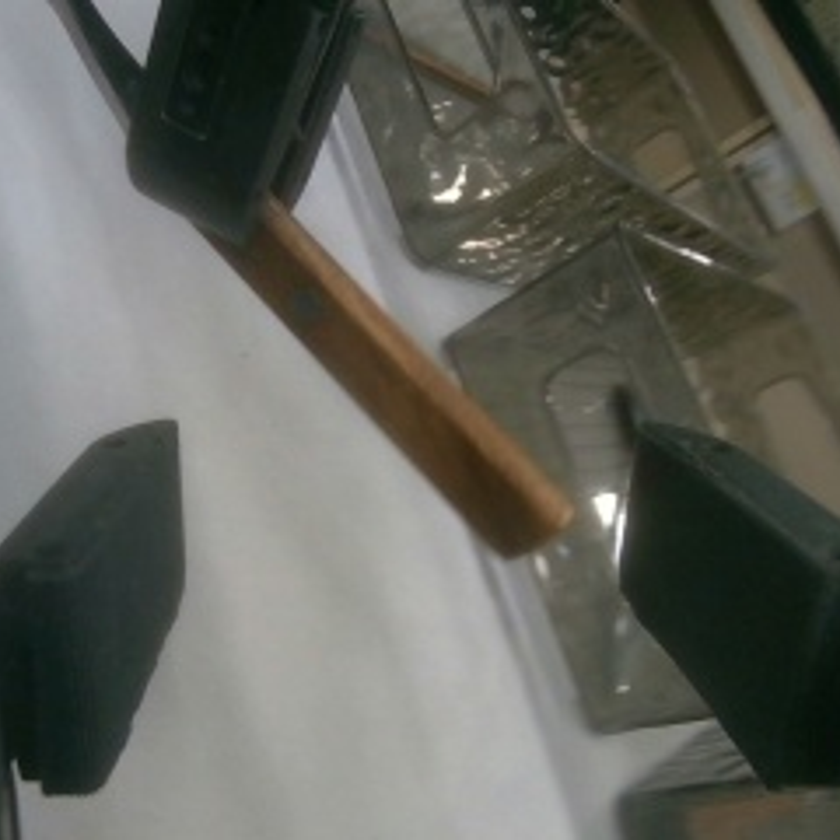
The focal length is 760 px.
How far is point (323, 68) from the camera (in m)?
0.126
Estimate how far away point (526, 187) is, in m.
0.265
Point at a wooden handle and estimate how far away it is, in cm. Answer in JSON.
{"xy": [509, 498], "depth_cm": 13.1}
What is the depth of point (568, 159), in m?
0.254
